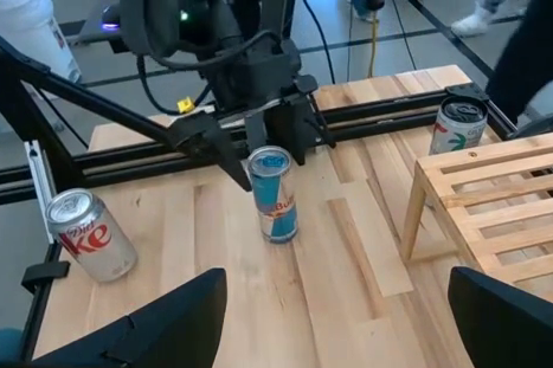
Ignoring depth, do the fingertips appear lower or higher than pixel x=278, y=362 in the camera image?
higher
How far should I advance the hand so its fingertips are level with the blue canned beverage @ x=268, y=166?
approx. 13.5 in
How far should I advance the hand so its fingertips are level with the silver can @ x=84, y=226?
approx. 12.3 in
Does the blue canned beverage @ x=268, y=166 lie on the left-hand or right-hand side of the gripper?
left
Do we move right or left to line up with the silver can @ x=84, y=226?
left
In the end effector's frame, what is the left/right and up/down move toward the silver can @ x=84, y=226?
left: 10.5 in, down: 4.4 in
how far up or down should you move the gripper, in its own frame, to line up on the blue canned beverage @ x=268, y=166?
down: 1.9 in
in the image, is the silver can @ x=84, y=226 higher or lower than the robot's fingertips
higher
